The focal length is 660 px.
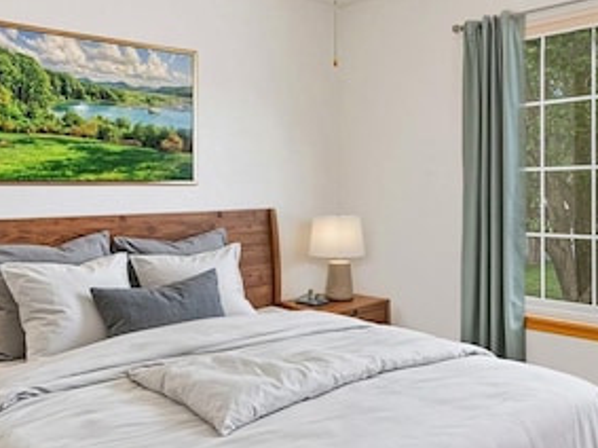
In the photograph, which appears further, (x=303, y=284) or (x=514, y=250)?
(x=303, y=284)

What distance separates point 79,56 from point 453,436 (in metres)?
2.65

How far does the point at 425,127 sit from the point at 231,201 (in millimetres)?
1288

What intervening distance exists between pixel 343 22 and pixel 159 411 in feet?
10.7

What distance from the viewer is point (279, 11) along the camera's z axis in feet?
14.0

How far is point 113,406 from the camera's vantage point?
6.96ft

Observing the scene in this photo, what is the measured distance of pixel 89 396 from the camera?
7.24 ft

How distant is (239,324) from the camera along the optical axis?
9.19 ft

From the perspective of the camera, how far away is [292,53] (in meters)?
4.36

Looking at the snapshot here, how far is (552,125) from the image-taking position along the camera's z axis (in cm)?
355

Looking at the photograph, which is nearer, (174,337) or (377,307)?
(174,337)

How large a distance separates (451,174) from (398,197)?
0.45 m

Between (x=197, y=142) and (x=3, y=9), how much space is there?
1200mm

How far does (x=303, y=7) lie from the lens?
441cm

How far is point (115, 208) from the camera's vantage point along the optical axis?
3.62 metres

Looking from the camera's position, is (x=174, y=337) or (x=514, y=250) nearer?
(x=174, y=337)

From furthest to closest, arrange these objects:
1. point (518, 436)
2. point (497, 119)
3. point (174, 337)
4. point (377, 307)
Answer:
point (377, 307) > point (497, 119) > point (174, 337) > point (518, 436)

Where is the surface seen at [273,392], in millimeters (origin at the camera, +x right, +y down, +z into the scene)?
(-72, 518, 2082)

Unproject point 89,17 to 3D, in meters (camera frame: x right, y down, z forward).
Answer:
(-1.08, -1.08, 3.48)

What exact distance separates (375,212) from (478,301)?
3.34ft

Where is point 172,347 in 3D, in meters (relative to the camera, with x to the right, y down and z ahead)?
(-0.47, 0.46, 2.54)

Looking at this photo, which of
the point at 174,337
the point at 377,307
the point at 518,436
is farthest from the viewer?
the point at 377,307

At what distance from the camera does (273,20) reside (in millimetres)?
4247
